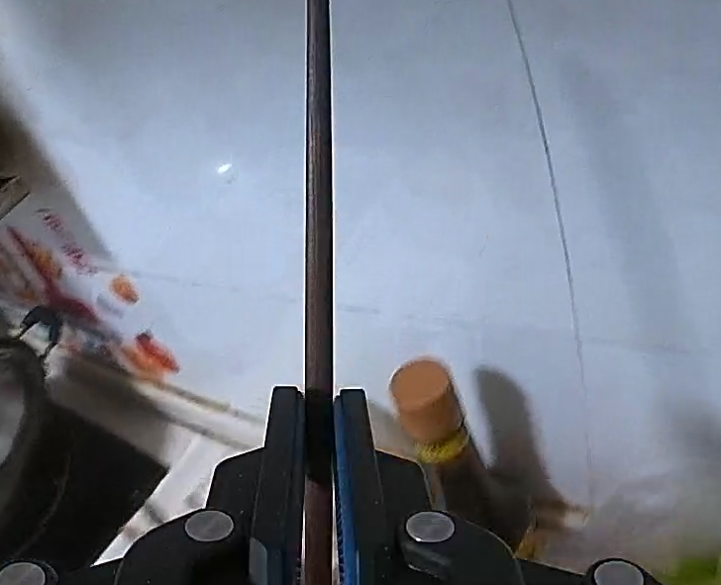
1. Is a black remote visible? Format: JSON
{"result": false}
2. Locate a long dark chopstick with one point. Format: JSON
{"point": [319, 132]}
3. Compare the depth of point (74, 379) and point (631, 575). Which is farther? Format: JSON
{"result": "point (74, 379)"}
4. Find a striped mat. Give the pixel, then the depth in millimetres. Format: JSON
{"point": null, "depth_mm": null}
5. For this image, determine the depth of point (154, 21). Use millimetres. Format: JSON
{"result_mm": 281}
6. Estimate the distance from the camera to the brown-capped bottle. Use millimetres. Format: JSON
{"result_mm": 299}
